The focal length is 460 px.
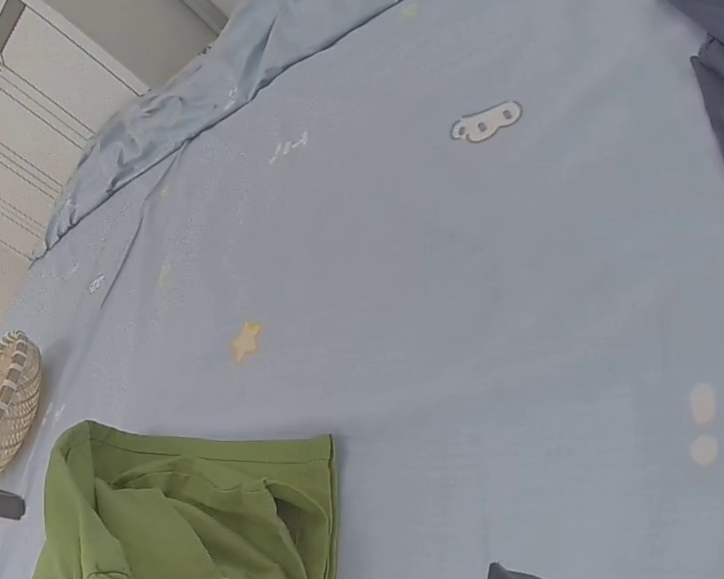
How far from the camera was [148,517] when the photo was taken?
169mm

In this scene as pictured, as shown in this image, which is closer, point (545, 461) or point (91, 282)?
point (545, 461)

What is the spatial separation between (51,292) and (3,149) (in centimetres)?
118.9

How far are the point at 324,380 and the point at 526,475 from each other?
13.1cm

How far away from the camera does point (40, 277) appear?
3.293ft

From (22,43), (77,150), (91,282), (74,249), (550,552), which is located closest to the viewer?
(550,552)

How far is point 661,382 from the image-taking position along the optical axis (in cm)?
17.2

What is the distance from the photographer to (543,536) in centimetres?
16.2

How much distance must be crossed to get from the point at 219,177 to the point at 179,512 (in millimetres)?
463

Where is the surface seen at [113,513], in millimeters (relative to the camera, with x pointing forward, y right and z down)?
(165, -106, 96)

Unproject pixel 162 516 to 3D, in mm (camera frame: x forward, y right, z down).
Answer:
(171, -84, 98)

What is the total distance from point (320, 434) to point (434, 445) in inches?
2.77

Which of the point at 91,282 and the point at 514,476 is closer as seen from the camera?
the point at 514,476

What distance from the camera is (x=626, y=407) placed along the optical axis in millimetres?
175

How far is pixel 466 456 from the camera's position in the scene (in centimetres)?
19.8

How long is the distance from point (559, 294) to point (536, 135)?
0.401 feet

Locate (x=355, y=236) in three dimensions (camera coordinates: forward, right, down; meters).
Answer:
(0.334, -0.004, -0.038)

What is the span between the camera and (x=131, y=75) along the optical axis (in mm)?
1272

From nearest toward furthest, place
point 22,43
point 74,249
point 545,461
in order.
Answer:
1. point 545,461
2. point 74,249
3. point 22,43

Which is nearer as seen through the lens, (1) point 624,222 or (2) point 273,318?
(1) point 624,222

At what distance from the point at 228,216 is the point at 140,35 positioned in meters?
1.28

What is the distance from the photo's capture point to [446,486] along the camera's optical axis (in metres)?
0.20

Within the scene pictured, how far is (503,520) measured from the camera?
0.17 m
